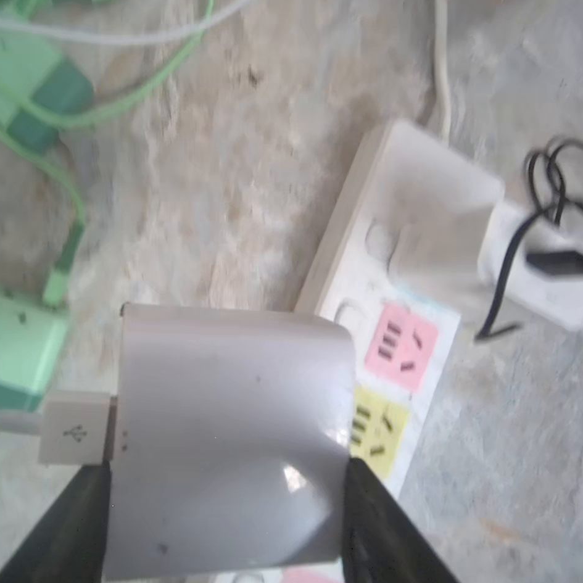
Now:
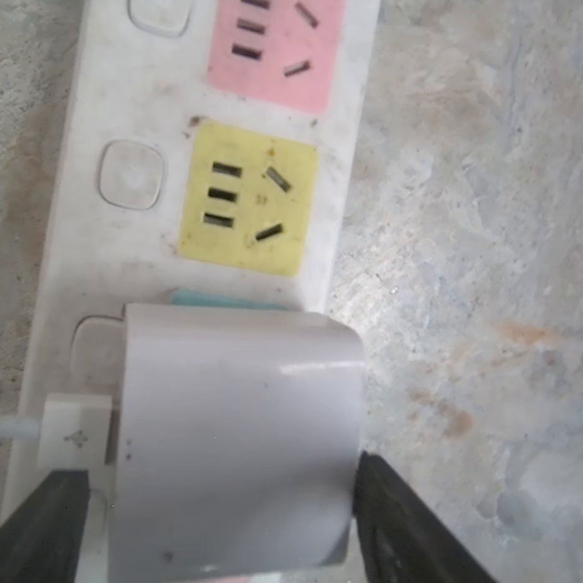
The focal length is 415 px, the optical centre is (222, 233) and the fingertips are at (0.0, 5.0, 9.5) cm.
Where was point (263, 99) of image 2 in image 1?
[388, 379]
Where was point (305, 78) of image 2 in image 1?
[410, 373]
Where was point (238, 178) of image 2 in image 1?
[368, 418]
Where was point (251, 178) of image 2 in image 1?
[374, 420]
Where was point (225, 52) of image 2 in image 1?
[374, 352]
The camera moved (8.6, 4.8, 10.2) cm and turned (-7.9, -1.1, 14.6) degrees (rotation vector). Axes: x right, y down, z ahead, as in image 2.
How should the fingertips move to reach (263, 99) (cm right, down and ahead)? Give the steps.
Match in image 1: (388, 379)
Lens distortion: small, but non-square pixels can throw off triangulation
Estimated depth ≈ 10.7 cm
Right of the camera ≈ 1.1 cm
Down from the camera ≈ -3.3 cm
Offset = (right, down, depth) - fingertips = (1.1, -3.3, 10.7) - (0.0, 5.0, 9.5) = (1.1, -8.3, 1.2) cm
Would closing now pinch that exact spot? no
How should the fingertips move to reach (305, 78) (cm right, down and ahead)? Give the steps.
Match in image 1: (410, 373)
Lens distortion: small, but non-square pixels can throw off triangulation
Estimated depth ≈ 10.9 cm
Right of the camera ≈ 2.2 cm
Down from the camera ≈ -3.8 cm
Offset = (right, down, depth) - fingertips = (2.2, -3.8, 10.9) - (0.0, 5.0, 9.5) = (2.2, -8.8, 1.4) cm
Would closing now pinch that exact spot? no
